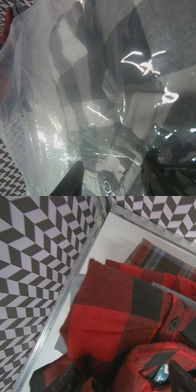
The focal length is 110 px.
Input: How far forward is the folded brown-and-blue plaid garment at [163, 260], measured from the fingertips along where the gripper points, in centimetres? A rough figure will do.
Output: ~21 cm.
Input: How far apart sideways are the gripper tips and the folded brown-and-blue plaid garment at [163, 260], and in what direction, in centimetres? A rough figure will do.
Output: Right 13 cm.
Input: What's the vertical misalignment between the gripper heading and the folded brown-and-blue plaid garment at [163, 260], seen in the wrist cam, in centimetres? A rough figure will do.
Output: Up 4 cm.
